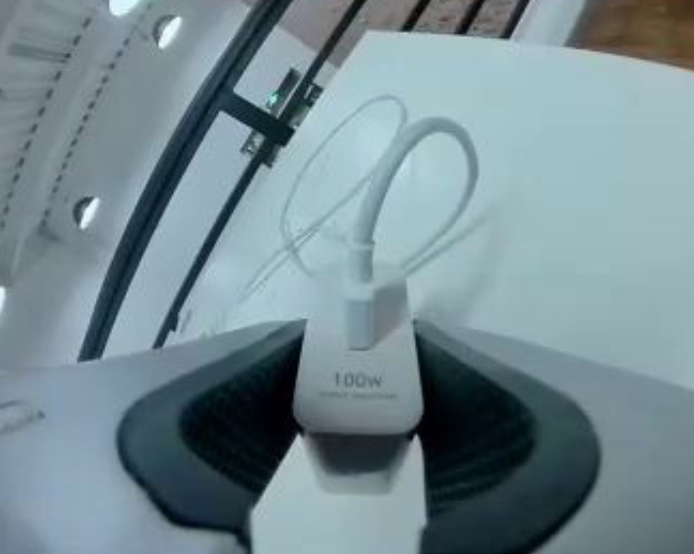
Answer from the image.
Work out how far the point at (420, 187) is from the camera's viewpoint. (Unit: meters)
0.191 m
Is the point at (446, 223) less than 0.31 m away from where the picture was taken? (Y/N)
Y
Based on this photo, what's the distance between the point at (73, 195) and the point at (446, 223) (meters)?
6.675 m
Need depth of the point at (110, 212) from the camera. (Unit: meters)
5.030 m
